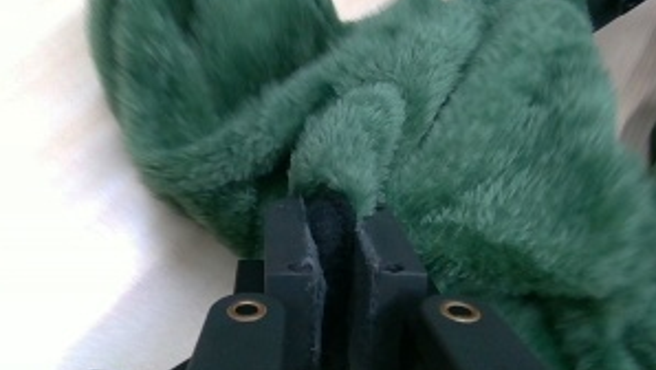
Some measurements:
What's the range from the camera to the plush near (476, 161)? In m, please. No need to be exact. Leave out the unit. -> 0.13
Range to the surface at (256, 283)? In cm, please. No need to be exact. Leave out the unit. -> 9
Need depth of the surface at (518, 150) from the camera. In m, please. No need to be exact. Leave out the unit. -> 0.13
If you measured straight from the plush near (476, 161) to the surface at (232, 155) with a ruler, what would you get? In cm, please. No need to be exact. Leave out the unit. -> 6
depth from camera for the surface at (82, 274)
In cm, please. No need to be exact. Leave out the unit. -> 14
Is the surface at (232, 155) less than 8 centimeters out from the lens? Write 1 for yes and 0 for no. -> 0
